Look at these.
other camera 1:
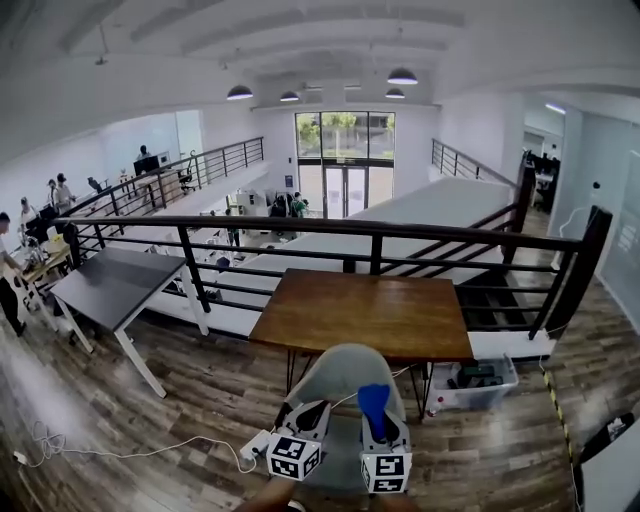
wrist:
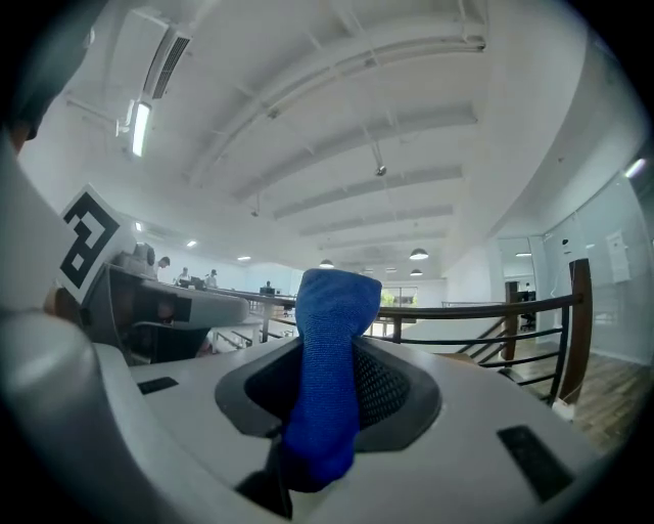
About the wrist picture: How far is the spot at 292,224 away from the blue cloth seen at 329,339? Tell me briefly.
The distance is about 5.4 meters.
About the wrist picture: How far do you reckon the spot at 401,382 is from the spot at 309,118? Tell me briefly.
About 2.9 meters apart.
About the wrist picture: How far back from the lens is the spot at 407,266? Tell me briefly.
The camera is 5.8 meters from the spot at 407,266.
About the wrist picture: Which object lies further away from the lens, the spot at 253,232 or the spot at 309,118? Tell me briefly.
That's the spot at 253,232.
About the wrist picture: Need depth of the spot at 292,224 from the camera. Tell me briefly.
It's 5.1 meters away.
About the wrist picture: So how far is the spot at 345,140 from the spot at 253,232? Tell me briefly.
3.6 meters or so.
